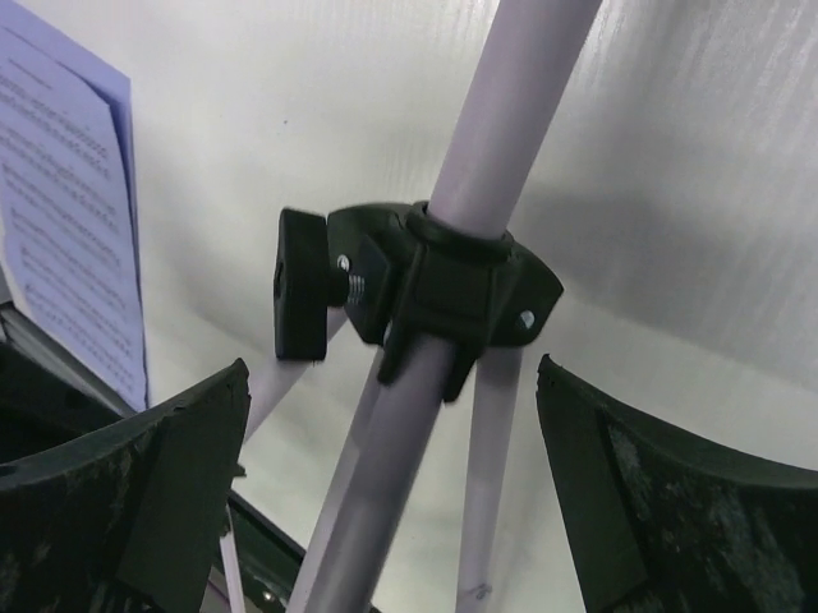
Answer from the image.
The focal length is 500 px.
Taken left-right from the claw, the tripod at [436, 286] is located 0.011 metres right.
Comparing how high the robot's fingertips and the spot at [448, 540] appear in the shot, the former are higher.
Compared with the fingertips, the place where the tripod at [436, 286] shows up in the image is higher.
